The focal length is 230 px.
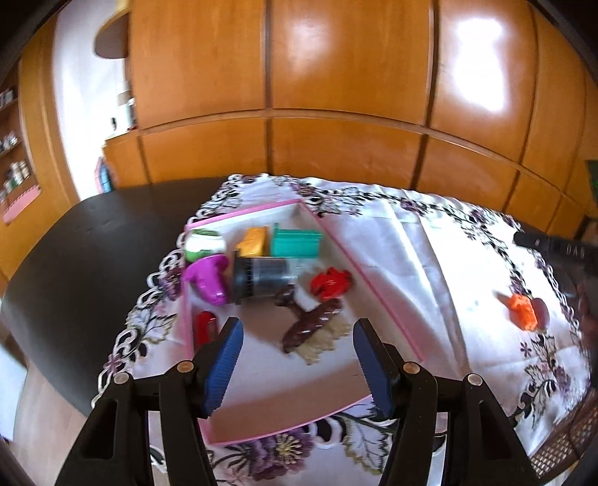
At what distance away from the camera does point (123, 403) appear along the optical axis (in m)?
0.047

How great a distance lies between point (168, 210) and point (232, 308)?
317 millimetres

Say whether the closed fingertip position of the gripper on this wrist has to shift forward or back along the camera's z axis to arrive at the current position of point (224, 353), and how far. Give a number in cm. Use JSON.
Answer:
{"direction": "back", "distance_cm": 4.4}

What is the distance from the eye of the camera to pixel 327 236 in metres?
0.297

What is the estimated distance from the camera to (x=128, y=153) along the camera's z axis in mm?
507

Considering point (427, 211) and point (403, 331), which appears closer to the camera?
point (403, 331)

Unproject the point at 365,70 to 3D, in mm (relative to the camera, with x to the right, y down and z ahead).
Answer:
(149, -417, 357)

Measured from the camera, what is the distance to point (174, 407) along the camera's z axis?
5.1 cm

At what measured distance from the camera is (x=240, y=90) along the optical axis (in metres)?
0.408

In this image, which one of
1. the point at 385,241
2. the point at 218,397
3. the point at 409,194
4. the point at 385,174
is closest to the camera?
the point at 218,397

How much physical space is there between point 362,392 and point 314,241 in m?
0.180

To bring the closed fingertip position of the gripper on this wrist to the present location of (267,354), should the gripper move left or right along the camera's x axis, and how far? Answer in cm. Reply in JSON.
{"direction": "left", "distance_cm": 2.8}

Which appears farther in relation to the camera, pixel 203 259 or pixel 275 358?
pixel 203 259

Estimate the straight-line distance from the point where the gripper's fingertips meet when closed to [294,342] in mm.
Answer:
59

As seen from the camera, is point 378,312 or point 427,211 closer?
point 378,312

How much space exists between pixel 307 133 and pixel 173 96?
1.193 feet

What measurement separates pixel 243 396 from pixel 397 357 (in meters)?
0.150

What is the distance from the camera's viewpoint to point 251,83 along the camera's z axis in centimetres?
39.6

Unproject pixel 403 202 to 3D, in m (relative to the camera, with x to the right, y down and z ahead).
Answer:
(0.226, -0.127, 0.443)

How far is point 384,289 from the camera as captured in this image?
0.265 meters

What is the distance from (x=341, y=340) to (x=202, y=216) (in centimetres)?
31.6

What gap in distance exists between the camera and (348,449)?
0.453 ft

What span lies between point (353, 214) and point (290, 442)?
353mm

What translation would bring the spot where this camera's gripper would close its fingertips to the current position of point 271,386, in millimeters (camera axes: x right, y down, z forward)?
(-23, 75, 50)

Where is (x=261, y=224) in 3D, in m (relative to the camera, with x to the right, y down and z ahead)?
(-0.057, -0.058, 0.357)

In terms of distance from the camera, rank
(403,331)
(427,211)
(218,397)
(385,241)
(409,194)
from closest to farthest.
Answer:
(218,397) < (403,331) < (385,241) < (427,211) < (409,194)

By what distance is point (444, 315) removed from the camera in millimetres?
238
